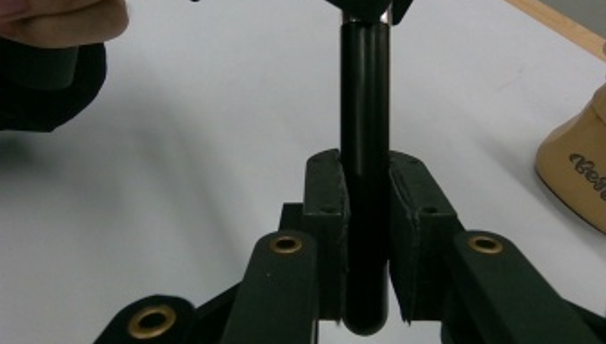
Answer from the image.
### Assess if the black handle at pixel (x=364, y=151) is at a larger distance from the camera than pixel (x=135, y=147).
Nope

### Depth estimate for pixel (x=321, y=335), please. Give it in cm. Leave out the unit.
18.0

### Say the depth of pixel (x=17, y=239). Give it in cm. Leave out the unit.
20.1

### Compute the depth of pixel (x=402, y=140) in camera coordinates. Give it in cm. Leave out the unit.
26.7

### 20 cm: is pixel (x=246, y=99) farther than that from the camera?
Yep

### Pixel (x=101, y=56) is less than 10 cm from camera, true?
Nope

